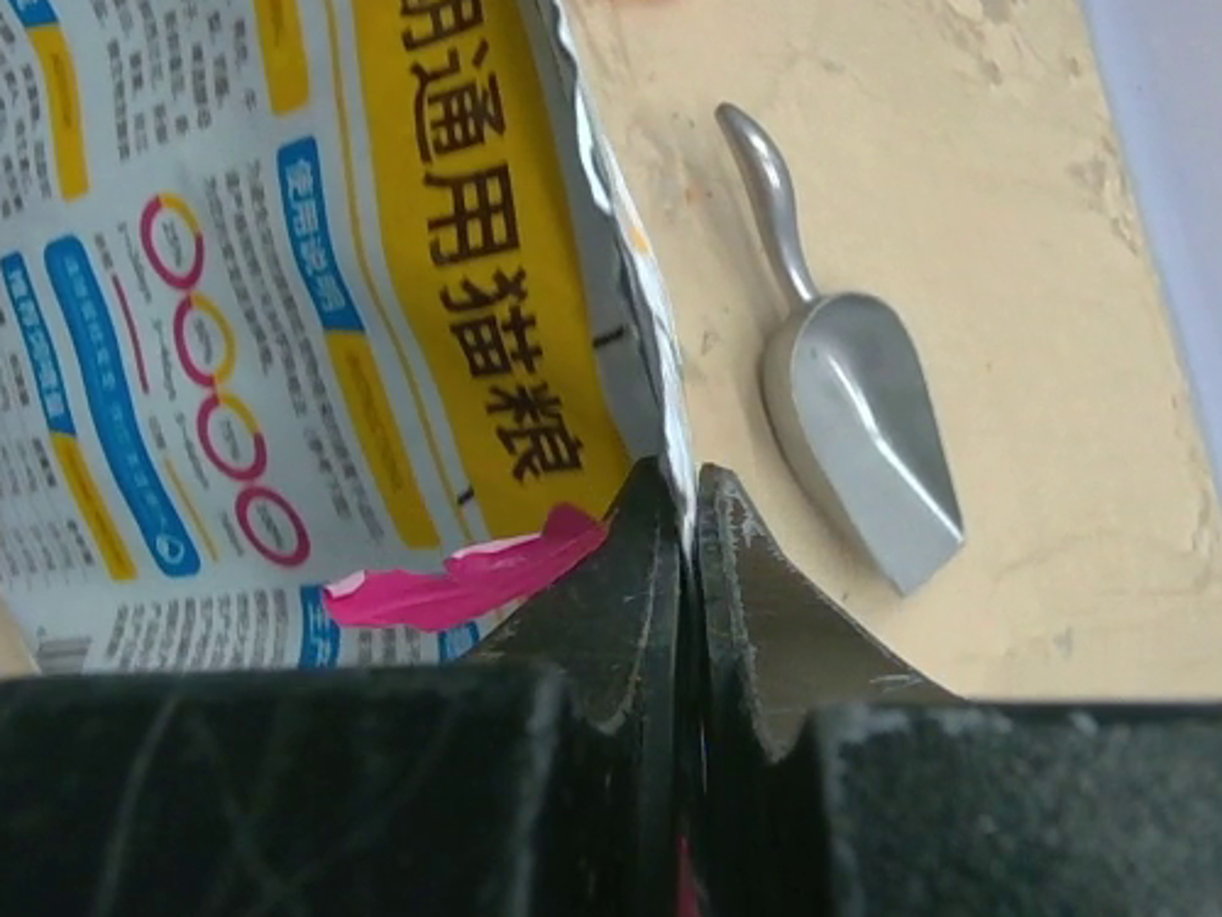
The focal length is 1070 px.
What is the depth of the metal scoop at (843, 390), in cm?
48.8
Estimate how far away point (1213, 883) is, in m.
0.030
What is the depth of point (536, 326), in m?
0.144
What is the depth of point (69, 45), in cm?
19.4
